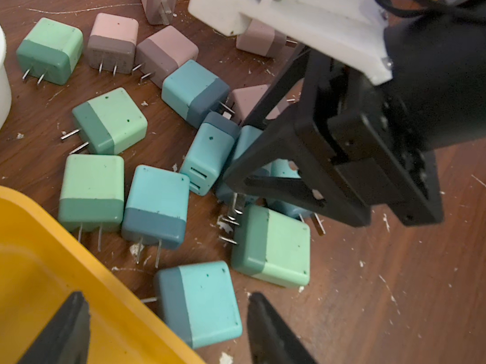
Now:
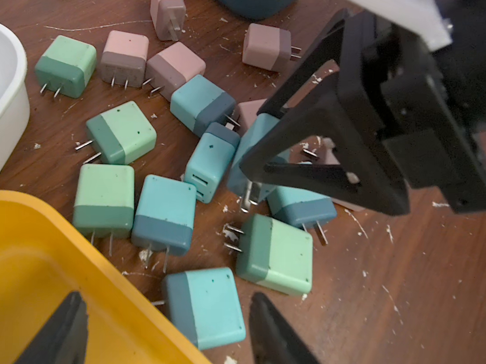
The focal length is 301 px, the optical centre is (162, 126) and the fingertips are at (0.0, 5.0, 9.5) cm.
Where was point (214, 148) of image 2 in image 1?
[214, 140]
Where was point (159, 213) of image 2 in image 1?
[150, 206]
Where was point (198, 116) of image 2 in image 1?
[191, 104]
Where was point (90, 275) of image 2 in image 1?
[78, 274]
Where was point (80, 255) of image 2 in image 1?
[66, 254]
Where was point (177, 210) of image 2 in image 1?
[170, 202]
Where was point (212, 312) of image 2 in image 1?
[207, 308]
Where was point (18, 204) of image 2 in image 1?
[0, 199]
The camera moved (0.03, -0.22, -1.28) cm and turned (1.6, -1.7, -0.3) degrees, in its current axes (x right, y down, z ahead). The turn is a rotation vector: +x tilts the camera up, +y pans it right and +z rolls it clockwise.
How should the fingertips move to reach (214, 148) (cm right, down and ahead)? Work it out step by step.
Match in image 1: (214, 140)
Lens distortion: small
Corrected for the turn = (214, 140) rotated by (-1.6, 1.7, 0.3) degrees = (223, 149)
Disparity in x = 223 - 214 = 9 px, too small to triangulate
Depth ~ 22.6 cm
Right of the camera ~ 3.9 cm
Down from the camera ~ 1.5 cm
From the fingertips = (right, down, depth) - fingertips = (3.9, 1.5, 22.6) - (0.0, 5.0, 9.5) = (3.9, -3.5, 13.1) cm
Is that point where the fingertips would close? no
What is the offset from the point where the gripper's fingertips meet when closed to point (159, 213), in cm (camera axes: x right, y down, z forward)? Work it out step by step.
Match in image 1: (150, 206)
Lens distortion: small
Corrected for the turn = (150, 206) rotated by (-1.6, 1.7, 0.3) degrees = (158, 215)
Disparity in y = 215 - 213 = 2 px, too small to triangulate
Depth ~ 21.0 cm
Right of the camera ~ -0.2 cm
Down from the camera ~ 5.6 cm
From the fingertips = (right, down, depth) - fingertips = (-0.2, 5.6, 21.0) - (0.0, 5.0, 9.5) = (-0.2, 0.6, 11.5) cm
Is that point where the fingertips would close? no
